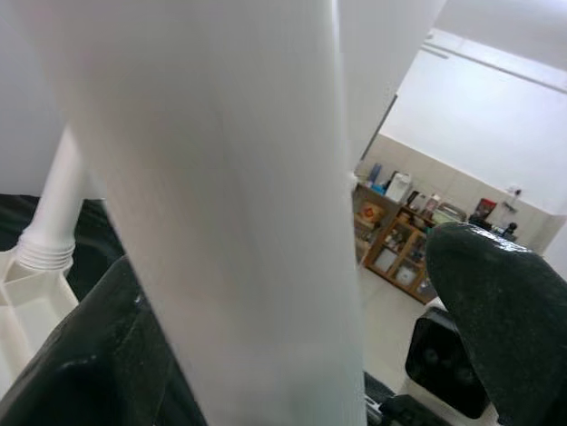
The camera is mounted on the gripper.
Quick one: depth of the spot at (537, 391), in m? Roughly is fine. 0.06 m
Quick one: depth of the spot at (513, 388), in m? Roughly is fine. 0.07 m
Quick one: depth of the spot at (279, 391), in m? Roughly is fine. 0.07 m
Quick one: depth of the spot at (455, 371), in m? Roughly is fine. 0.18 m
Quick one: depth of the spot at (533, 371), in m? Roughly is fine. 0.06 m
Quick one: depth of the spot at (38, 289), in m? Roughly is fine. 0.39 m
